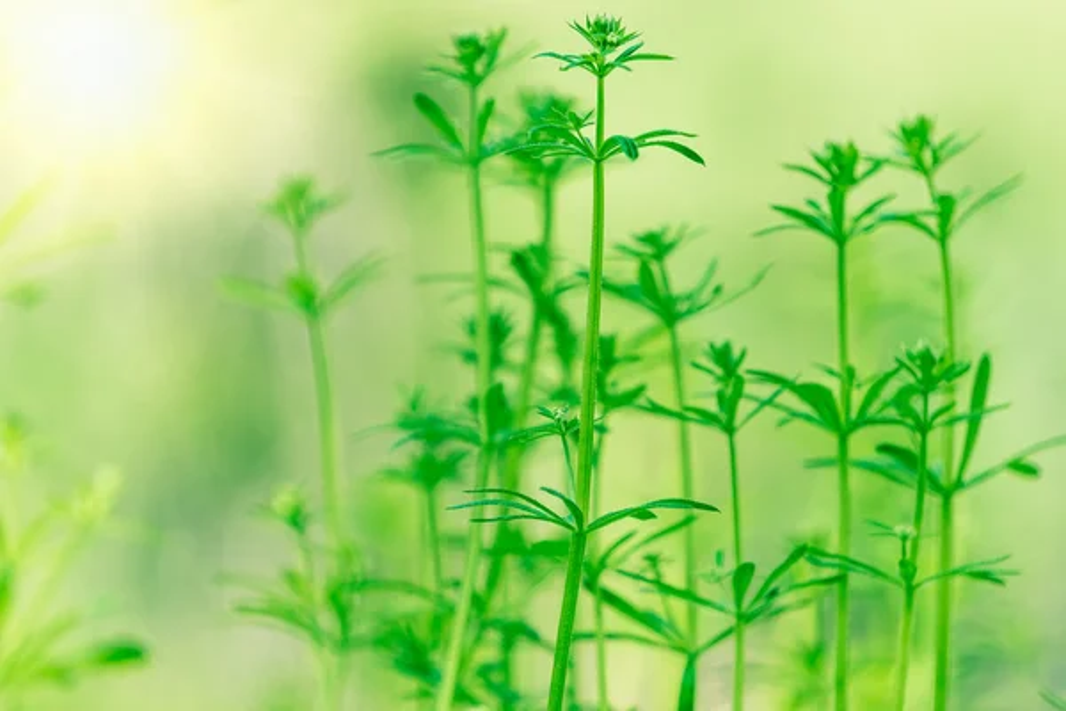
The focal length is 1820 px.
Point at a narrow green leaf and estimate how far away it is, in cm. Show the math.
Pixel: (976, 407)
Edges: (960, 479), (986, 354)
Size in pixels = √((986 − 960)² + (479 − 354)²) = 128 px
Real size ≈ 4.1 cm
Distance = focal length × real size ÷ size in pixels = 1820 × 4.1 ÷ 128 = 58.3 cm
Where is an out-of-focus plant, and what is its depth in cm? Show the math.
Pixel: (672, 320)
Edges: (665, 228), (697, 633)
Size in pixels = √((697 − 665)² + (633 − 228)²) = 406 px
Real size ≈ 13.8 cm
Distance = focal length × real size ÷ size in pixels = 1820 × 13.8 ÷ 406 = 61.9 cm
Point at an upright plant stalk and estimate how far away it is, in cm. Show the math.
Pixel: (683, 475)
Edges: (665, 269), (697, 642)
Size in pixels = √((697 − 665)² + (642 − 269)²) = 374 px
Real size ≈ 13.0 cm
Distance = focal length × real size ÷ size in pixels = 1820 × 13.0 ÷ 374 = 63.3 cm
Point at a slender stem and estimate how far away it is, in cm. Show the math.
Pixel: (523, 390)
Edges: (487, 607), (551, 180)
Size in pixels = √((551 − 487)² + (607 − 180)²) = 432 px
Real size ≈ 15.9 cm
Distance = focal length × real size ÷ size in pixels = 1820 × 15.9 ÷ 432 = 67.0 cm
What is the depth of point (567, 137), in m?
0.520
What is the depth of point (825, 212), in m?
0.598
